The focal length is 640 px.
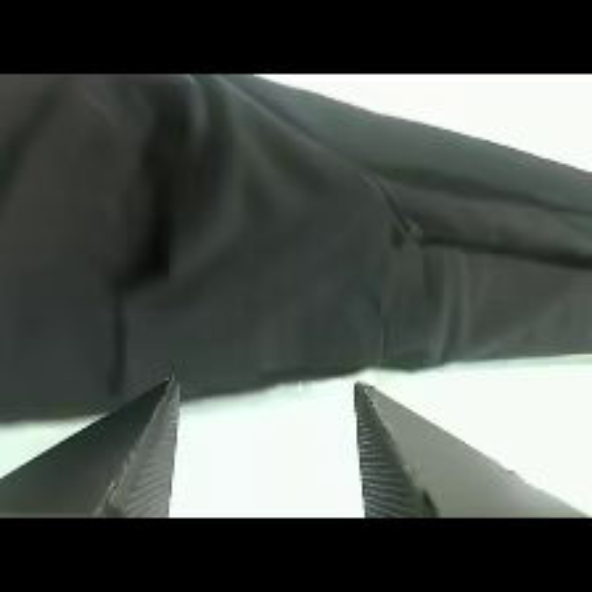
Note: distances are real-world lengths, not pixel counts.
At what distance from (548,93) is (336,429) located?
0.295m

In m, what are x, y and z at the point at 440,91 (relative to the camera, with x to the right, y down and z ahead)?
(0.105, -0.138, 0.405)

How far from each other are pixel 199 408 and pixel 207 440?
0.021 m

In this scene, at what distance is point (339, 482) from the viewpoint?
0.421 m

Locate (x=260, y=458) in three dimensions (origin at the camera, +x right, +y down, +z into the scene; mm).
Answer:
(-9, 91, 378)

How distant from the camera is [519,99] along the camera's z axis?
1.488ft

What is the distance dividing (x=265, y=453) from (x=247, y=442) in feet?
0.056

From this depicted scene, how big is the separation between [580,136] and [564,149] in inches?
0.91

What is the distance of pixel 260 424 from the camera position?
14.66 inches

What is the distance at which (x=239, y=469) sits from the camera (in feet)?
1.213

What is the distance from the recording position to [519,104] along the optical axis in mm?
455

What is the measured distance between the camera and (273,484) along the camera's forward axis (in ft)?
1.272

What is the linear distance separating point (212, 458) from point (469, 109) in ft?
0.922

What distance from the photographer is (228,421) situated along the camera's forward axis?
35.7 cm

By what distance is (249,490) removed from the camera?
377 mm

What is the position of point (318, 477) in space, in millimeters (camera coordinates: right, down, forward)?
(27, 110, 410)

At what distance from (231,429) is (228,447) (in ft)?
0.036

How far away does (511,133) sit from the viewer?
45.6 cm
